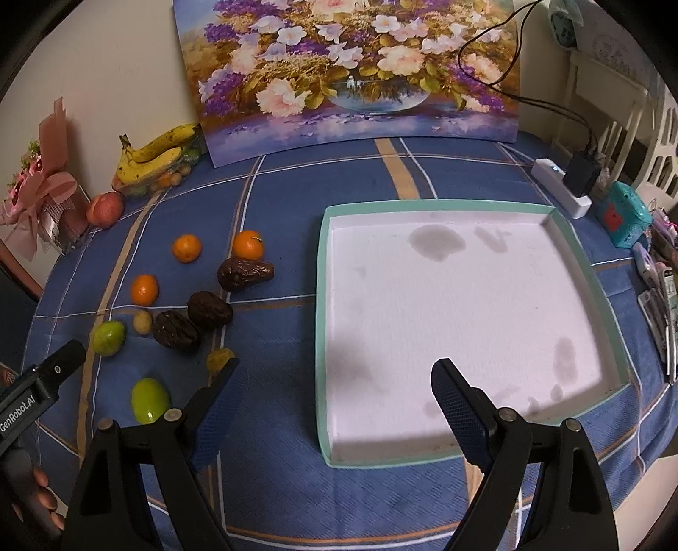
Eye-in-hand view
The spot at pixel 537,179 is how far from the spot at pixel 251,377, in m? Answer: 0.488 m
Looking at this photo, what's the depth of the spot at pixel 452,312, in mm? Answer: 208 mm
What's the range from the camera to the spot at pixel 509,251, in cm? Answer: 23.5 cm
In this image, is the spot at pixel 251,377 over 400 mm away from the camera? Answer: no
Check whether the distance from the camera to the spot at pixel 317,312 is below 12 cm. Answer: no
